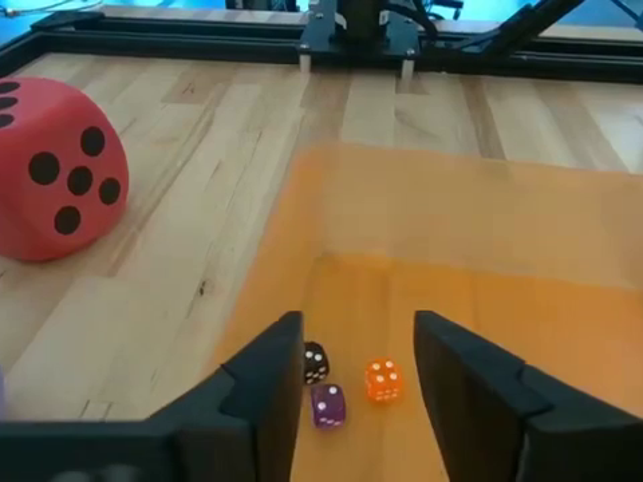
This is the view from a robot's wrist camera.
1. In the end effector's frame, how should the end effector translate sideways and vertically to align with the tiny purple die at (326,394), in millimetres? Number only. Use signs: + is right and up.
[-9, -66]
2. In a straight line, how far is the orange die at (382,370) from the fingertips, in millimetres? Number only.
93
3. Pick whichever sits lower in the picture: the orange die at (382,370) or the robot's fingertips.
The orange die at (382,370)
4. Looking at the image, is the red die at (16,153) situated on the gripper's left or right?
left
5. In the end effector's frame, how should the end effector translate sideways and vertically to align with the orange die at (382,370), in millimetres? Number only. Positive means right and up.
[16, -63]
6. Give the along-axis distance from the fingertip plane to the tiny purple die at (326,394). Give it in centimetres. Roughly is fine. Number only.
5
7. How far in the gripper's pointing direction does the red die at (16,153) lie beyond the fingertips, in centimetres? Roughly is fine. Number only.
11
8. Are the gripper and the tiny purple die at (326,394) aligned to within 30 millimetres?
No
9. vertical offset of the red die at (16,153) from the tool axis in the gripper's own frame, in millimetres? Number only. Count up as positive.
27
